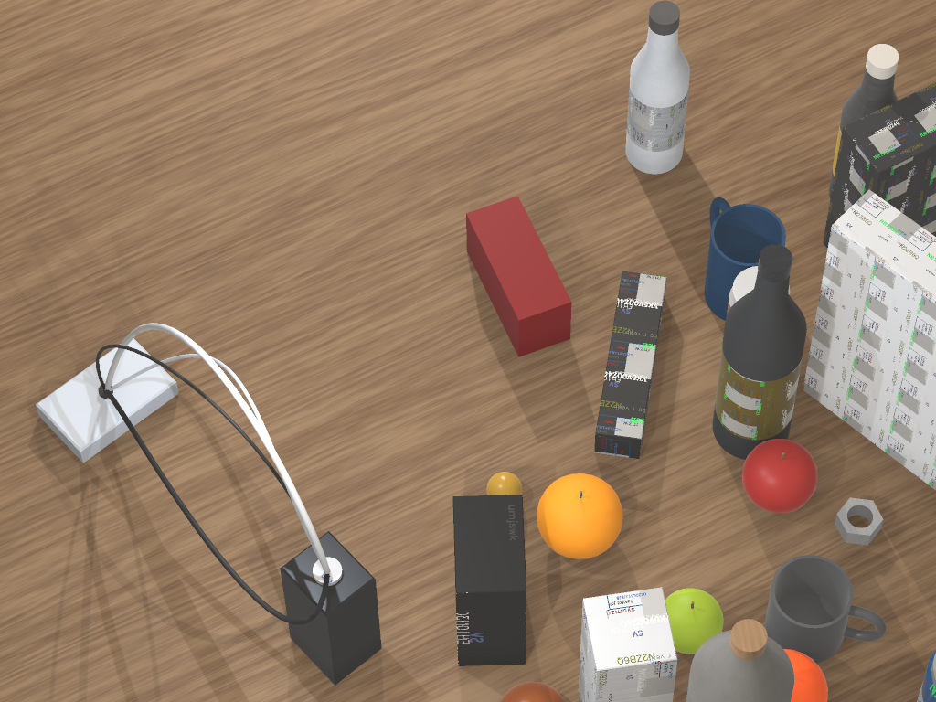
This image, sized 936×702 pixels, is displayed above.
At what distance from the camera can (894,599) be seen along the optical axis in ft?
8.748

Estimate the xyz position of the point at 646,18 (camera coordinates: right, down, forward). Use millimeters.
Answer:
(193, -359, 3036)

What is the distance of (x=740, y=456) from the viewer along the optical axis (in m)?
2.745

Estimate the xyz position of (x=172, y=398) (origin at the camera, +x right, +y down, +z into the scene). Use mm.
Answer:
(-294, 47, 2790)

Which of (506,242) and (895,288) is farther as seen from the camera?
(506,242)

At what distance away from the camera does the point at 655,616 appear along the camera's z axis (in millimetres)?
2446

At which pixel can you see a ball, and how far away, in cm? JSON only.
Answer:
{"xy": [504, 484], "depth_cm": 269.8}

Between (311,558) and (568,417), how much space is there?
364 mm

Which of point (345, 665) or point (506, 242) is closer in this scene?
point (345, 665)

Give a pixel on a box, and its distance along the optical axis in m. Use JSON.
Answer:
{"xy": [627, 648], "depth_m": 2.430}

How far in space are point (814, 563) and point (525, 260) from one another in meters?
0.431

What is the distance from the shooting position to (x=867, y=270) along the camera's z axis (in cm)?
254.6

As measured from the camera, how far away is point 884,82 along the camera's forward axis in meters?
2.729

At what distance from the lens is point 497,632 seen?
2574 mm

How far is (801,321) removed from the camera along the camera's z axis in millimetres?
2593

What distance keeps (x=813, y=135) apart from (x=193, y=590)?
820mm

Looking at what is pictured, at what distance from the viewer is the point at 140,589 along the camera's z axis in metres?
2.681

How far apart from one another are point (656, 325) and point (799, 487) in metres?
0.231

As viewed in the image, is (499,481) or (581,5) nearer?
(499,481)
